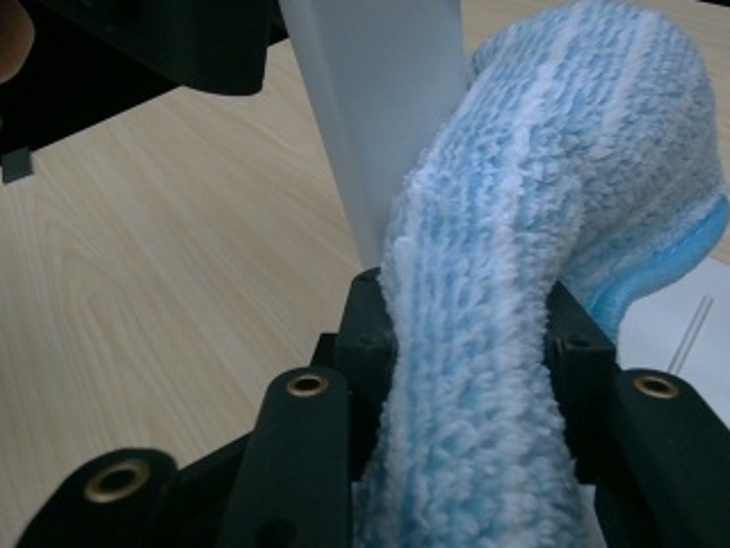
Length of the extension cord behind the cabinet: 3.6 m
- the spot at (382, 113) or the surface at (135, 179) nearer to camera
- The spot at (382, 113)
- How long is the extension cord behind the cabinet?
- The extension cord behind the cabinet is 3.6 m long.
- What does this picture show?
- It shows a fluffy blue and white cloth item between my black gripper jaws, above a light wood-grain surface.
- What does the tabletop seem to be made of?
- It seems to be made of light wood or a wood-look laminate.
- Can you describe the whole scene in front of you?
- My black gripper jaws are around a fluffy, pale blue and white striped cloth item with a brighter blue edge. Behind it stands a whitish, flat-sided upright object, on a surface with a light wood grain. There is a dark object at the upper left, and a thin, pale stick-like item lies on something white at the right.
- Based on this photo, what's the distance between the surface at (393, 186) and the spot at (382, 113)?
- About 13 mm
